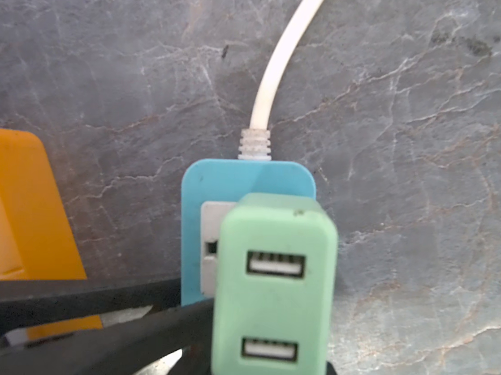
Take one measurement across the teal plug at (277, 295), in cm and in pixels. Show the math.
True size ~ 2.5 cm
Edges: (216, 290), (331, 300)
Size in the image = sqrt((331 - 216)**2 + (300 - 290)**2) = 115 px
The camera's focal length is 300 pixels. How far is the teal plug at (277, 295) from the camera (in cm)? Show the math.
Distance = focal length * true size / size in the image = 300 * 2.5 / 115 = 6.5 cm
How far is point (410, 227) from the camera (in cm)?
13.7
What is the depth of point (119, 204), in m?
0.142
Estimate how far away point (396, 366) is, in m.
0.144
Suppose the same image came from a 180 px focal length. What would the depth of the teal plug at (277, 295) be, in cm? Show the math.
Distance = focal length * true size / size in the image = 180 * 2.5 / 115 = 3.9 cm
